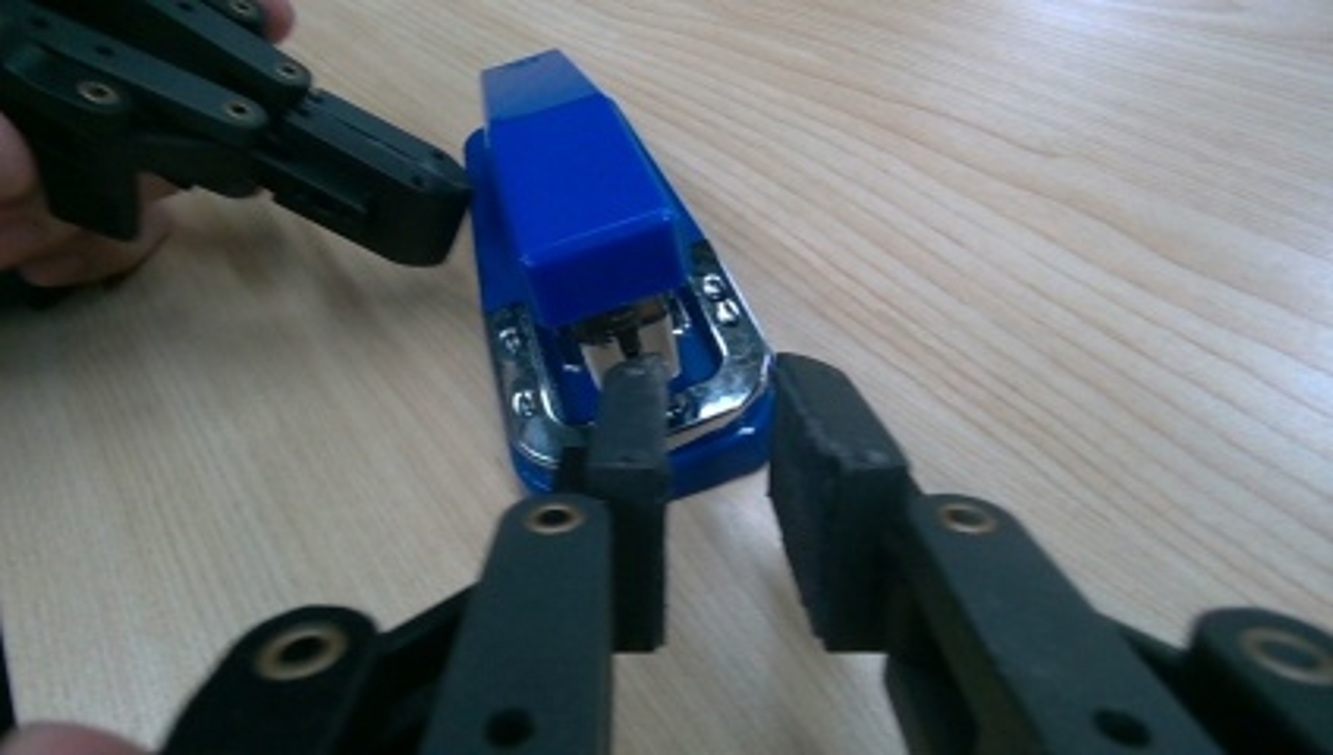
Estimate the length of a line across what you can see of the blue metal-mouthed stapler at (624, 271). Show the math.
Real size: about 5.3 cm
Edges: (483, 300), (711, 254)
Size in the image = sqrt((711 - 483)^2 + (300 - 254)^2) = 233 px
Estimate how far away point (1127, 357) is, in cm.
14.0
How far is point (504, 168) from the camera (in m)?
0.112
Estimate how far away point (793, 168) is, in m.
0.192
